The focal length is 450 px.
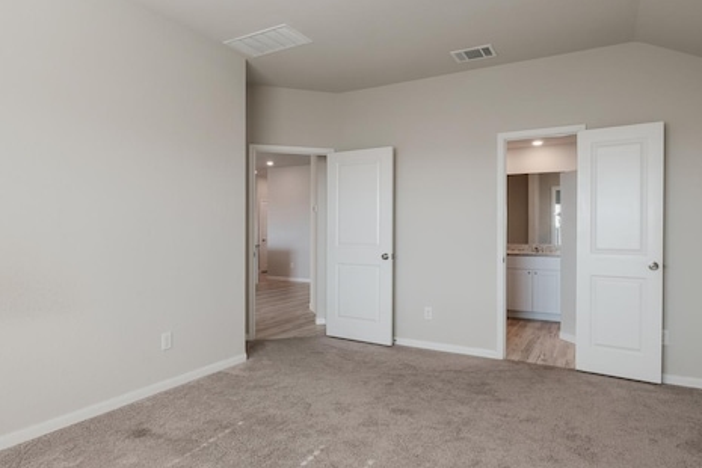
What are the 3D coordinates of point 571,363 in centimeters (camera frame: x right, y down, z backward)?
(199, 116, -398)

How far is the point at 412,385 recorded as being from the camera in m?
3.41

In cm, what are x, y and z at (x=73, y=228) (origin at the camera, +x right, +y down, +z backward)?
(-168, -3, -277)

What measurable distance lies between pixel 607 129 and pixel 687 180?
2.27 feet

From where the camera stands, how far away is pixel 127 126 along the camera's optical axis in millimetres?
3062

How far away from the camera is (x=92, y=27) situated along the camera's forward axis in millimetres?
2861

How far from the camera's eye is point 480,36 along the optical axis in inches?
138

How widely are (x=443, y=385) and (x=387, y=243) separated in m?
1.64

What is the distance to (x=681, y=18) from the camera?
2.89 metres

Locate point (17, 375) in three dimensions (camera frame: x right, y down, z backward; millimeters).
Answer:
(-1828, 775, -2507)

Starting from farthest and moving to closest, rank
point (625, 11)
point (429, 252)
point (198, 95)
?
1. point (429, 252)
2. point (198, 95)
3. point (625, 11)

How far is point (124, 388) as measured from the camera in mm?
3061

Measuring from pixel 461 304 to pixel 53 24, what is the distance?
378cm

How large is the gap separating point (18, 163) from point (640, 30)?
4217 mm

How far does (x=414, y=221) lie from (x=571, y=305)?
77.7 inches

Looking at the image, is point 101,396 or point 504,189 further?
point 504,189

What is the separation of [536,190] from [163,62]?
5.53m

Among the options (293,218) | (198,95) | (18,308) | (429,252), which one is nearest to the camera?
(18,308)

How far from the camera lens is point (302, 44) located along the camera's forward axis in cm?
372

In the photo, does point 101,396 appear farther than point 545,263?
No

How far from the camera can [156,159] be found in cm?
326

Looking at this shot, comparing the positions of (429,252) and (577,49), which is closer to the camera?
(577,49)

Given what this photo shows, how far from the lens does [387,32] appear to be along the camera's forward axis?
3.47m
